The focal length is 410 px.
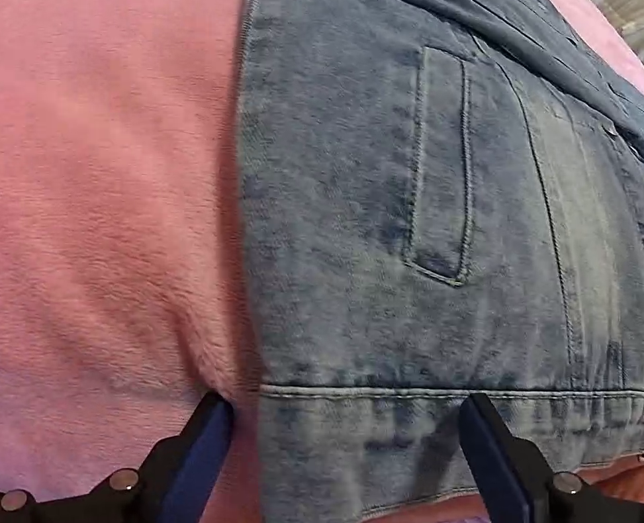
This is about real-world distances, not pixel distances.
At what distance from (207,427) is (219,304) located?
0.031 metres

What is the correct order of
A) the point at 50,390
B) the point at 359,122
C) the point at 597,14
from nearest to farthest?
the point at 50,390 → the point at 359,122 → the point at 597,14

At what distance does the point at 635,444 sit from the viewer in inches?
6.21

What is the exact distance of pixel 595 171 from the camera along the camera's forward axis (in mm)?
198

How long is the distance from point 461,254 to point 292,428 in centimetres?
7.9

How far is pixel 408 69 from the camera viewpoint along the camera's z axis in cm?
15.9

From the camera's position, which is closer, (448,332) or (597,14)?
(448,332)

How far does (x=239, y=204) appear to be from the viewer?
107mm

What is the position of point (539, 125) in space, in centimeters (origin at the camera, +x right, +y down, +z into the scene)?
(11.5, -7.5, 18.7)

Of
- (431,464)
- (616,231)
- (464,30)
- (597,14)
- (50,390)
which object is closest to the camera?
(50,390)

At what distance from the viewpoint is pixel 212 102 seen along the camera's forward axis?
120 mm

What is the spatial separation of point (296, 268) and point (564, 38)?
1.426ft

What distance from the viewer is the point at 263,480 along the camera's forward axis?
0.283ft

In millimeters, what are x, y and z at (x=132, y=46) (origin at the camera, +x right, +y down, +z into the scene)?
(-67, -76, 117)

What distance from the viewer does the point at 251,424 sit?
9.8 cm

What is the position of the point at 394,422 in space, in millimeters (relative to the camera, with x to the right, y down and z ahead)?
(19, 43, 102)

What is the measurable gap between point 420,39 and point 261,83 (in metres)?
0.103

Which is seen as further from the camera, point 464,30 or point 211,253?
point 464,30

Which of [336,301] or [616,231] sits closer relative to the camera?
[336,301]

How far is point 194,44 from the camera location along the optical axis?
0.127 meters

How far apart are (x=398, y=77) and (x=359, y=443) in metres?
0.137

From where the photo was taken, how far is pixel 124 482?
6.6 centimetres

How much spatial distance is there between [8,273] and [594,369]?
21.3cm
